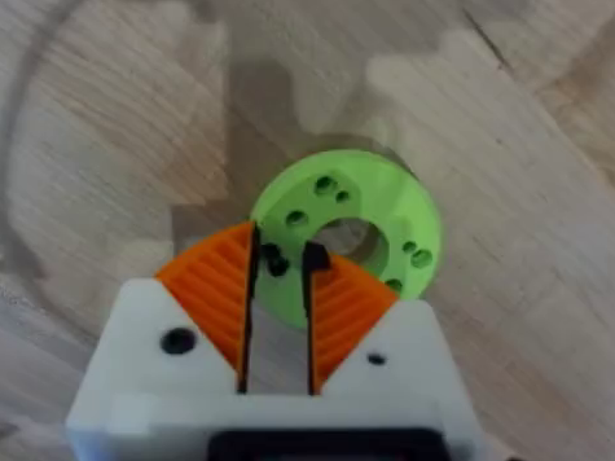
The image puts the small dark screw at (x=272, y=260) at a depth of 199 mm.
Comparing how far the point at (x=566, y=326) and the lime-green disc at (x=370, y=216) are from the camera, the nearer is the lime-green disc at (x=370, y=216).
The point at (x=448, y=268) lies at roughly 247 mm from the camera.
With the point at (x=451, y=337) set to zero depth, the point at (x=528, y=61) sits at -59 mm.
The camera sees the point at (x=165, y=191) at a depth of 208 mm.
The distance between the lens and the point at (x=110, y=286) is 225 mm.
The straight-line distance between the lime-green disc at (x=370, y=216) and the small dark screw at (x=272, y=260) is 45 mm.
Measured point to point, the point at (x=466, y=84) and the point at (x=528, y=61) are 27 mm apart.
